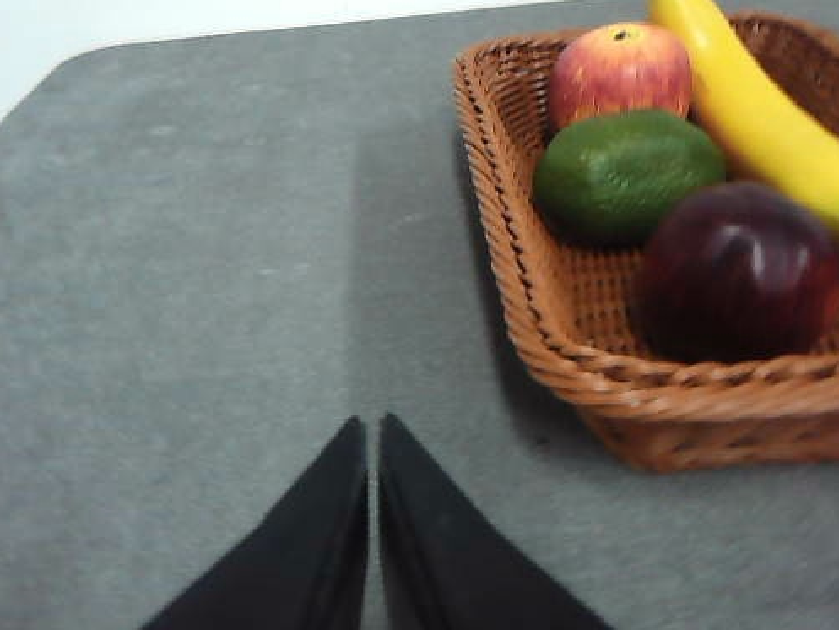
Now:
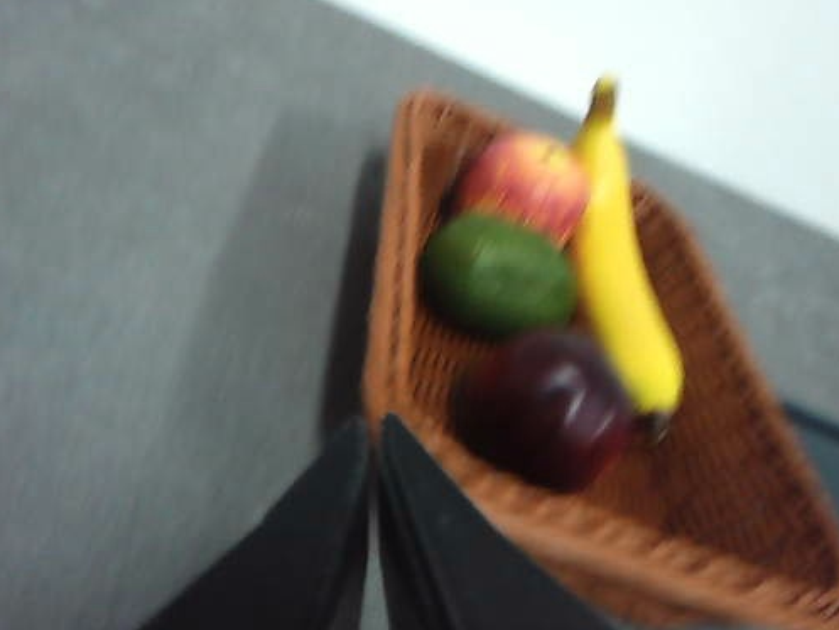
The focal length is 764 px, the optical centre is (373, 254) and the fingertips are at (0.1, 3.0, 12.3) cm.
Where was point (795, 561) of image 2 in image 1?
out of view
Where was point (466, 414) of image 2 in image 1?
[648, 323]
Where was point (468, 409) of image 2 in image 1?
[647, 315]
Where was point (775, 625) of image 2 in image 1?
out of view
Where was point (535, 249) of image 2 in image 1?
[651, 127]
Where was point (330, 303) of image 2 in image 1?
[468, 284]
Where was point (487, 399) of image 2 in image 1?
[660, 297]
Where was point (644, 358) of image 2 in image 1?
[824, 176]
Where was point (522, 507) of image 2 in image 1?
[739, 379]
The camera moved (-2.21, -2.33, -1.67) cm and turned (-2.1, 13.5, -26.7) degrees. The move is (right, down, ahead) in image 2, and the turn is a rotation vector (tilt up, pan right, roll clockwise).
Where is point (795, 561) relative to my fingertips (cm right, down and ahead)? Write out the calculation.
Same point in image 1: out of view, so can't triangulate
Depth ≈ 28.6 cm
Right of the camera = (x - centre x) * depth / focal length = (795 - 373) * 28.6 / 764 = 15.8 cm
Down from the camera = (y - centre y) * depth / focal length = (561 - 254) * 28.6 / 764 = 11.5 cm
Offset = (right, down, depth) - fingertips = (15.8, 11.5, 28.6) - (0.1, 3.0, 12.3) = (15.7, 8.5, 16.3) cm
Between the fingers? no
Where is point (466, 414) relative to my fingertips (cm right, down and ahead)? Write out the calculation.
Same point in image 1: (648, 323)
Lens distortion: small
With the camera's turn undone = (648, 323) rotated by (2.1, -13.5, 26.7) degrees = (413, 363)
Parallax in x = 413 - 466 = -53 px
Pixels from centre = 413 - 373 = 40 px
Depth = (focal length * move right - pixels from centre * move ahead) / parallax = (764 * (-2.21) - 40 * (-1.67)) / (-53) = (-1688.44 - (-66.8)) / (-53) = -1621.64 / (-53) = 30.6 cm
Right of the camera = (x - centre x) * depth / focal length = (466 - 373) * 30.6 / 764 = 3.7 cm
Down from the camera = (y - centre y) * depth / focal length = (414 - 254) * 30.6 / 764 = 6.4 cm
Offset = (right, down, depth) - fingertips = (3.7, 6.4, 30.6) - (0.1, 3.0, 12.3) = (3.6, 3.4, 18.3) cm
Between the fingers? no
